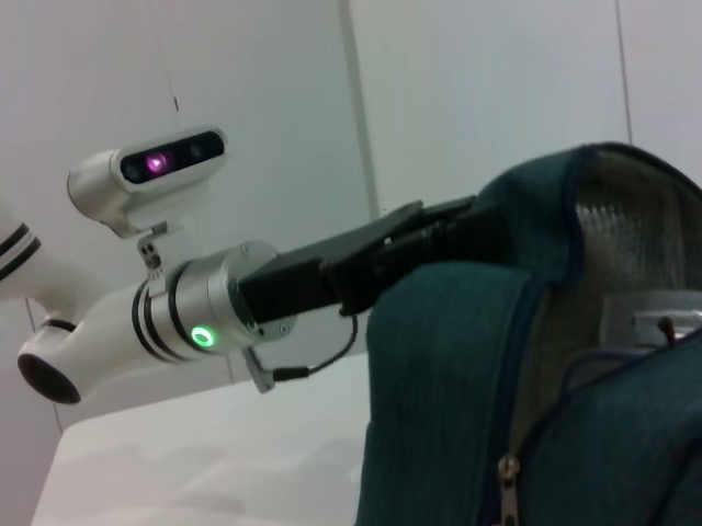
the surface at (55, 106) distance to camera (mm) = 1151
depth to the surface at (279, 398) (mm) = 653
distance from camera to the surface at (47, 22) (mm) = 1123
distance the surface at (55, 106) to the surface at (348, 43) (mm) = 526
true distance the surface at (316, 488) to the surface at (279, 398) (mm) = 182
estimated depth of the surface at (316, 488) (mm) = 480
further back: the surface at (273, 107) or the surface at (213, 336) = surface at (273, 107)
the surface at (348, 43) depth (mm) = 1233
